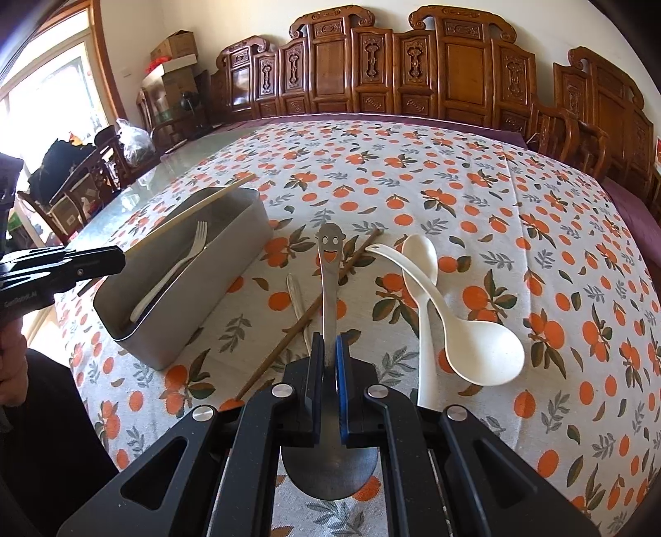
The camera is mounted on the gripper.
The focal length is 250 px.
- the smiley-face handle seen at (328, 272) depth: 13.4 cm.
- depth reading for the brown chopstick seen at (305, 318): 20.3 cm.
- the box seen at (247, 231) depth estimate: 24.0 cm.
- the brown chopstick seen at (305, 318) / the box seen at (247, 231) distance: 10.7 cm.
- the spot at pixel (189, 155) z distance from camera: 66.8 cm.
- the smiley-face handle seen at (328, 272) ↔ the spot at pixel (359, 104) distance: 132.6 cm.
